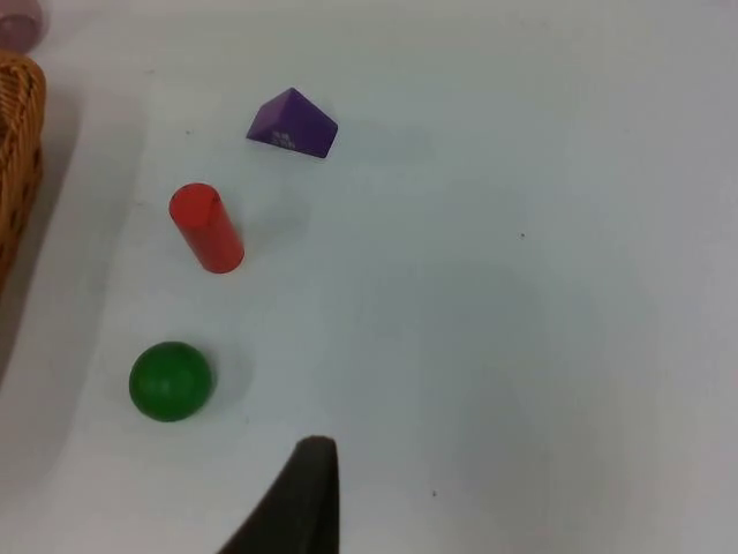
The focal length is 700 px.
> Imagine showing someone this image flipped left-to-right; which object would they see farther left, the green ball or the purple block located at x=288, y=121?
The purple block.
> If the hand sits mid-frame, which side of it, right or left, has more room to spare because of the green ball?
Right.
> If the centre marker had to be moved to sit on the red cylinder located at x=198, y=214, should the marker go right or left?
Left.
